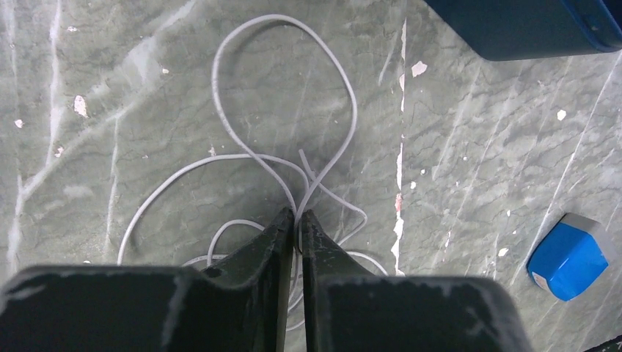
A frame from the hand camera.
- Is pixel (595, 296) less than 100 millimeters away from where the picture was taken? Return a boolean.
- False
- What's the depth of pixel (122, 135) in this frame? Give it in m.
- Approx. 0.120 meters.
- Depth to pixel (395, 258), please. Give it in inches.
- Approx. 7.2 inches.
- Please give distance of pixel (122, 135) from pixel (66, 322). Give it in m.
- Approx. 0.106 meters.
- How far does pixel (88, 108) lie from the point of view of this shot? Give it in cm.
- Approx. 11.4 centimeters.
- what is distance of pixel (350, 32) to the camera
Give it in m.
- Approx. 0.138 meters.
